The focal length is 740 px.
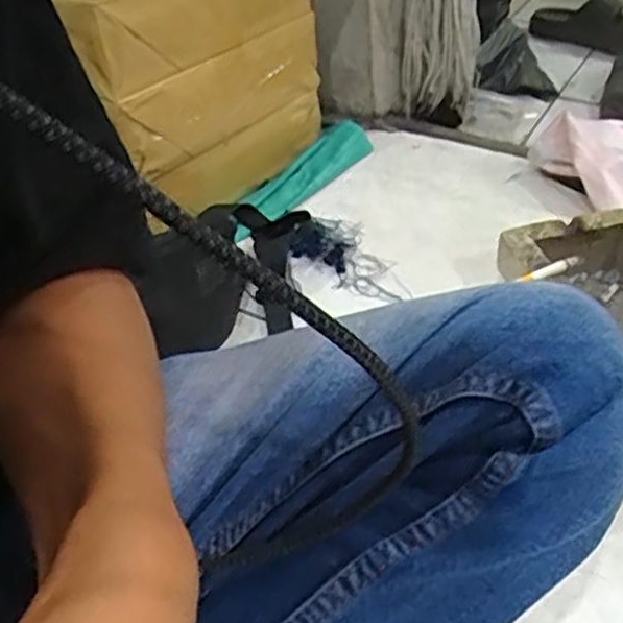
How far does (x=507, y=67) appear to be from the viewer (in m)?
1.12

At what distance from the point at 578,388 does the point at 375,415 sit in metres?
0.09

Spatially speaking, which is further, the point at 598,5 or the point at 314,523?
the point at 598,5

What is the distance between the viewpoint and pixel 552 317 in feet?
1.03

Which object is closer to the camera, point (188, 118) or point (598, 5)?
point (188, 118)

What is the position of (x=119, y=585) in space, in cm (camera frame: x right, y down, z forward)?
(-4.6, 6.6, 18.5)

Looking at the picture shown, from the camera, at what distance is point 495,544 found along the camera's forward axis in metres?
0.30

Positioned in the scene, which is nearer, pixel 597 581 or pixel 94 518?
pixel 94 518

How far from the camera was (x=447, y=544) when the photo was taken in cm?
30.1

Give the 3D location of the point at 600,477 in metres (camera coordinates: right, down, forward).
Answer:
(0.121, 0.069, 0.309)

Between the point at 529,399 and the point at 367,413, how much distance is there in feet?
0.22

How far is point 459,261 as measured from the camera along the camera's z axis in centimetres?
72.7

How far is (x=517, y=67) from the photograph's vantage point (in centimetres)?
111.8

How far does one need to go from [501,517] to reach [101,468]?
0.16 m

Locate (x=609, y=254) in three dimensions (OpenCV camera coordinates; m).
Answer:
(0.259, -0.050, 0.632)

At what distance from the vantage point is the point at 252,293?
697 mm

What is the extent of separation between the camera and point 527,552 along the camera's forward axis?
305 mm

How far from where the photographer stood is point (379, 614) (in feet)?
0.98

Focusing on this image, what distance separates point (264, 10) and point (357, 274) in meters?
0.29

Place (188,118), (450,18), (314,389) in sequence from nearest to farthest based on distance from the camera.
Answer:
(314,389) < (188,118) < (450,18)

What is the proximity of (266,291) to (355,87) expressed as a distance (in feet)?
1.24

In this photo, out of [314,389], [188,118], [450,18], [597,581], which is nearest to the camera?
[314,389]
